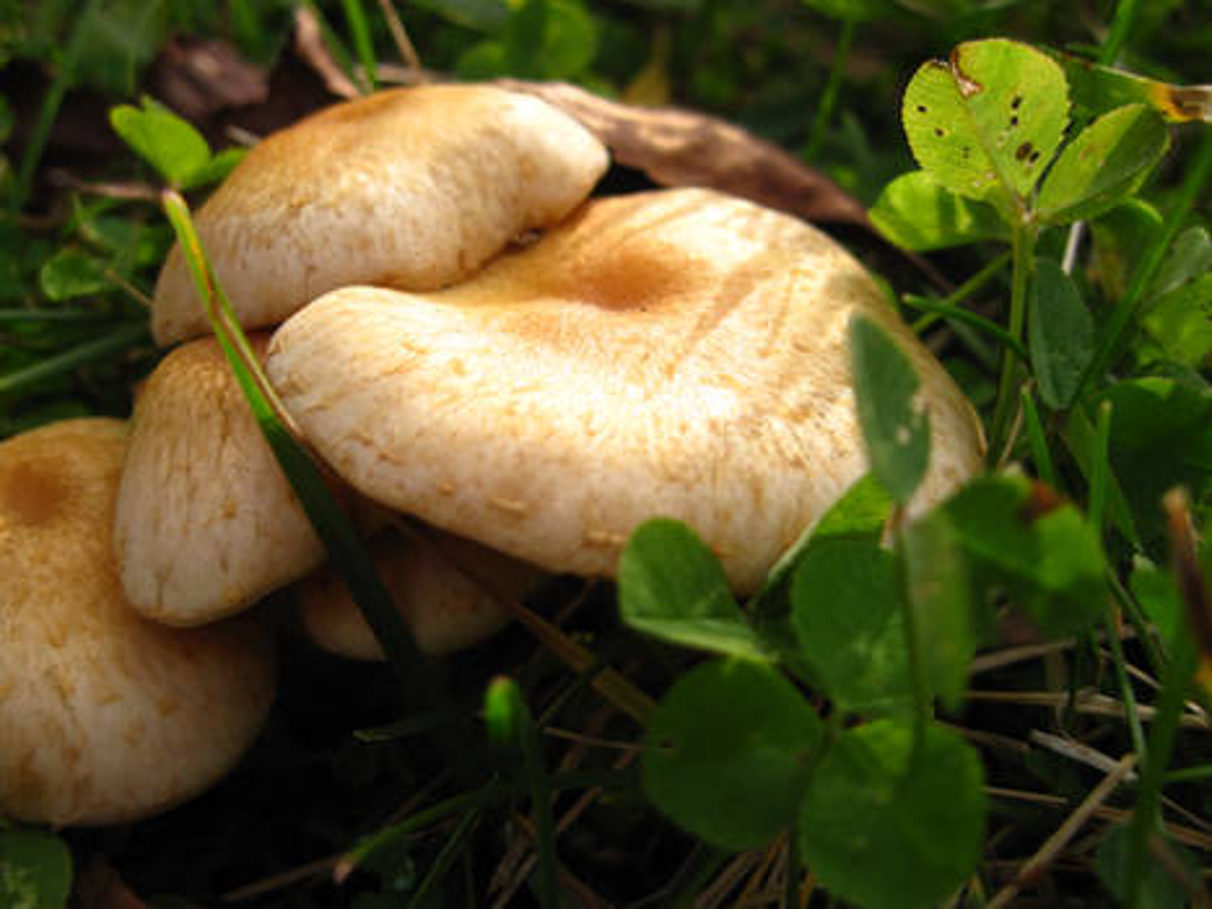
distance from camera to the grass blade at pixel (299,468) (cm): 11.2
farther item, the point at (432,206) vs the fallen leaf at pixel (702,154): fallen leaf at pixel (702,154)
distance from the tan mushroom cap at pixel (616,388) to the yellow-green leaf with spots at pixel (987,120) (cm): 3.7
